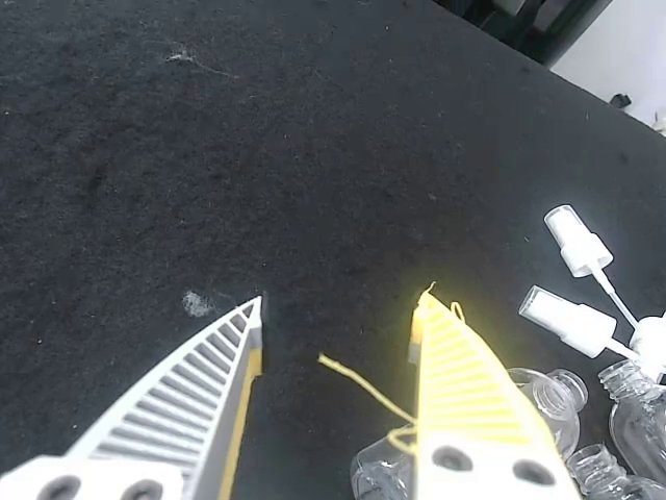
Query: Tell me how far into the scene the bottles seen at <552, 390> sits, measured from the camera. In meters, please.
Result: 0.204 m
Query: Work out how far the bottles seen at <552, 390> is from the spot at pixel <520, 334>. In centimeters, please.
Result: 4.6 cm
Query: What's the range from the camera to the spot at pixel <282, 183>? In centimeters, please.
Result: 25.2 cm
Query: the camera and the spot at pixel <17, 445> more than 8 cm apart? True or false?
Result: true
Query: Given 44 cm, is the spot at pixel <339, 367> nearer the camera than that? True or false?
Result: true
